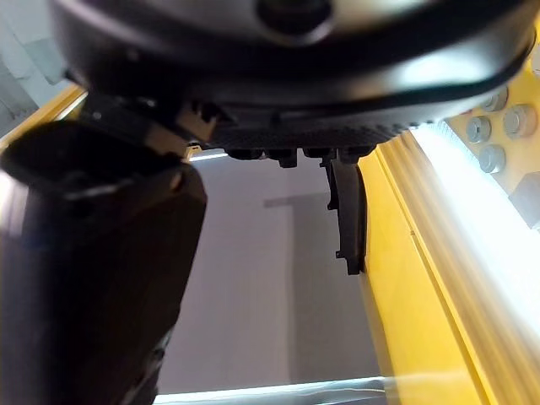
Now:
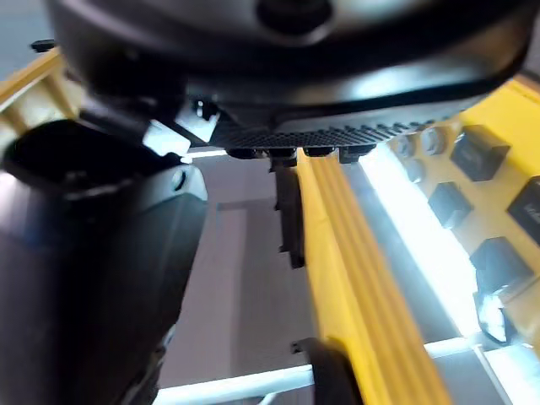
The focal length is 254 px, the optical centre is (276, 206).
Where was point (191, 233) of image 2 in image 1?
on the gripper
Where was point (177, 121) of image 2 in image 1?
on the gripper
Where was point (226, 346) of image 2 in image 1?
[282, 362]
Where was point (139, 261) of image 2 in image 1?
on the gripper
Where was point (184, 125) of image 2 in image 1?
on the gripper
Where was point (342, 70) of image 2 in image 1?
on the gripper
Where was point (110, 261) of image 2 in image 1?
on the gripper
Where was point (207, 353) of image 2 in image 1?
[262, 367]
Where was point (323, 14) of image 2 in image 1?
on the gripper
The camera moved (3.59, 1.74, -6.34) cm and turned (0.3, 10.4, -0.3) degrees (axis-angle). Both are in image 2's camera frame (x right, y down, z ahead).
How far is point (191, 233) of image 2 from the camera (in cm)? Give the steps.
Match in image 1: it moves with the camera, so can't triangulate
Depth by eye ≈ 8.4 cm
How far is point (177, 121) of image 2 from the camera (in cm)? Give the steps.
Match in image 1: it moves with the camera, so can't triangulate
Depth by eye ≈ 5.9 cm
